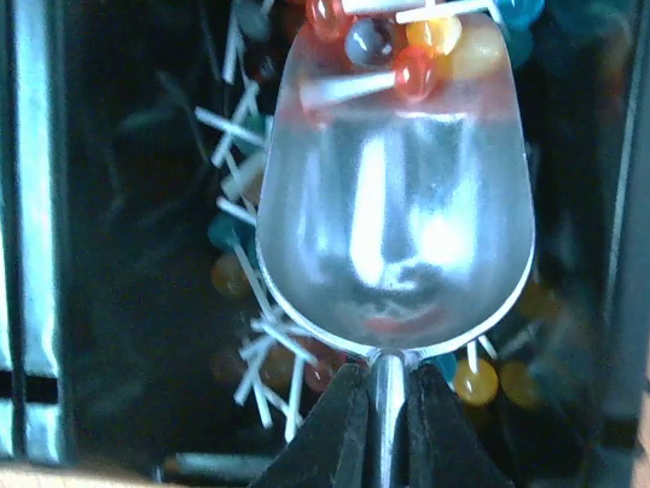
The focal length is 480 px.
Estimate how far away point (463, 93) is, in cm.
12.7
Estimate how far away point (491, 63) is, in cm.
12.9
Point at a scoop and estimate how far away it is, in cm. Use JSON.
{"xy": [398, 231], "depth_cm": 11.4}
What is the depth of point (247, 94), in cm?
15.0
